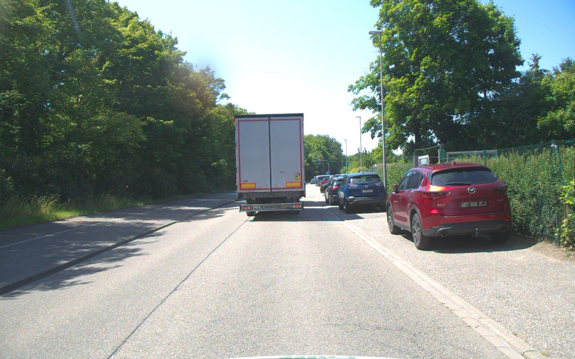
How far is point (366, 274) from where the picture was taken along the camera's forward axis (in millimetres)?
7559

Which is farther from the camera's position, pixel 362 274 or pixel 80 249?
pixel 80 249

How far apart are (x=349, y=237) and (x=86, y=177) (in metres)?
21.5

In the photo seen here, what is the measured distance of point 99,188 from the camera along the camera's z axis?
3021cm

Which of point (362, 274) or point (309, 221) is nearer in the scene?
point (362, 274)

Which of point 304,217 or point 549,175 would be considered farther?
point 304,217

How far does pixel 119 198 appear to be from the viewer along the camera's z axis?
28.8 m

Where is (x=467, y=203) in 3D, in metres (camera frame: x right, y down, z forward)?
(3.34, 0.49, 9.20)

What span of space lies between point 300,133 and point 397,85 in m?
16.5

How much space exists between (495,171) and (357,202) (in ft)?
33.4

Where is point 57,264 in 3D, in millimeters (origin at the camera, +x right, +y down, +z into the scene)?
(-4723, 1695, 9744)

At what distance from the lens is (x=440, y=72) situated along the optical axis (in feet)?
104

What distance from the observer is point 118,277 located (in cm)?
819

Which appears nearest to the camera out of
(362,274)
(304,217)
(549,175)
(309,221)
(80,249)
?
(362,274)

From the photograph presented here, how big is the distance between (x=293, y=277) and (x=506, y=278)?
305cm

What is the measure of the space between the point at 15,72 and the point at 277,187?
30.6 ft

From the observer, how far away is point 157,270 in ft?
28.0

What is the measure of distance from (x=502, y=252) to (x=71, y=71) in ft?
69.8

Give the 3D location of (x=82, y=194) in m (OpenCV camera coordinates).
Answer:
(-10.82, 0.89, 24.96)

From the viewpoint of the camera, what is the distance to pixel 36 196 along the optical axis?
849 inches

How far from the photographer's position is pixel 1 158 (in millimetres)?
21513

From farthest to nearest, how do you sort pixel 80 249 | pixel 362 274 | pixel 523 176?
1. pixel 80 249
2. pixel 523 176
3. pixel 362 274

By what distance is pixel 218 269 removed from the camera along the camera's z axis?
8.26 metres
